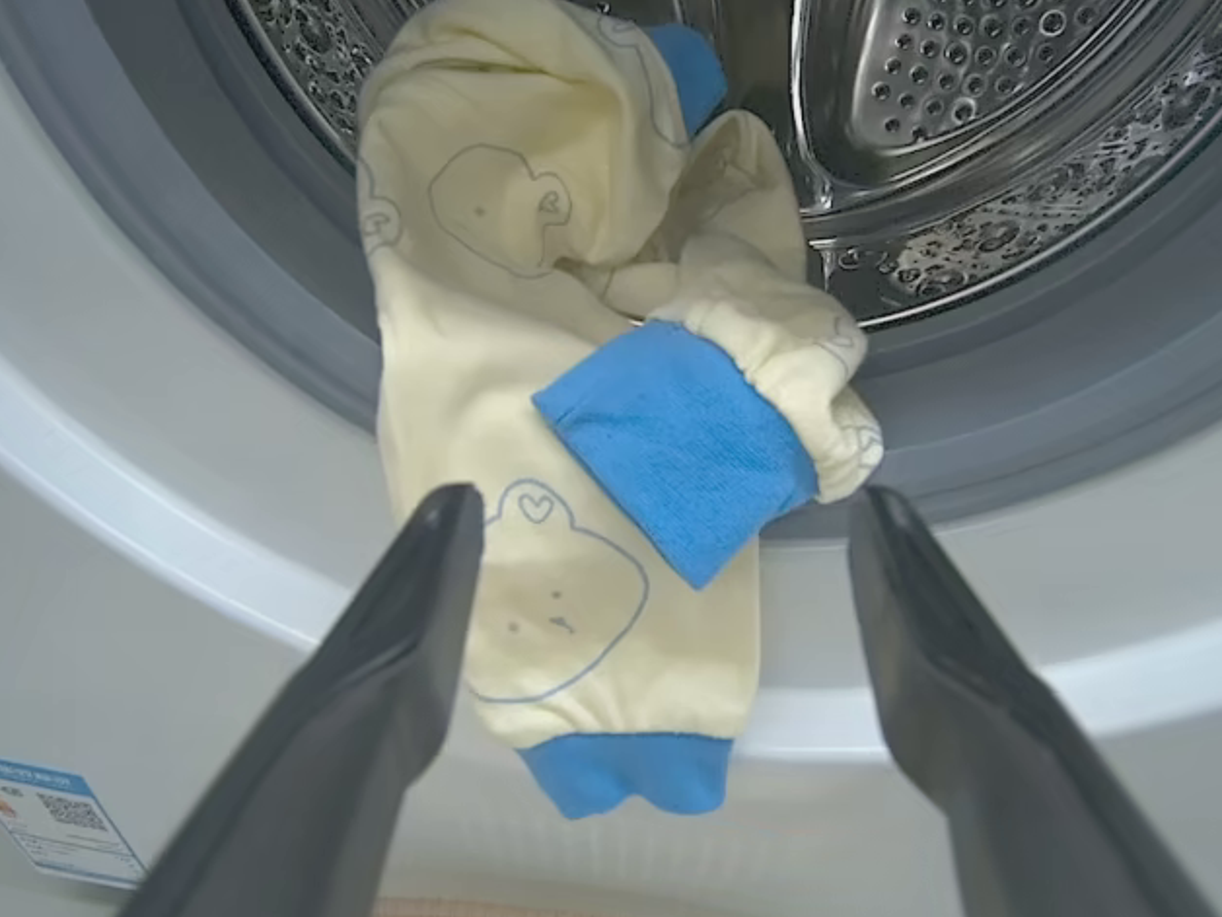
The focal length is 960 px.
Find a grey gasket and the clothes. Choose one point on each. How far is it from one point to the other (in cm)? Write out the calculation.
Grey gasket: pixel (197, 261), depth ≈ 22.3 cm
Clothes: pixel (569, 339), depth ≈ 24.1 cm
Offset across the image ≈ 8.7 cm
Depth offset = 24.1 − 22.3 = 1.8 cm
Total distance = √(offset across the image² + depth offset²) = √(8.7² + 1.8²) = 8.9 cm
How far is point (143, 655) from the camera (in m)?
0.292
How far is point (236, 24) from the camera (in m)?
0.259
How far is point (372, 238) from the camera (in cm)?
25.2
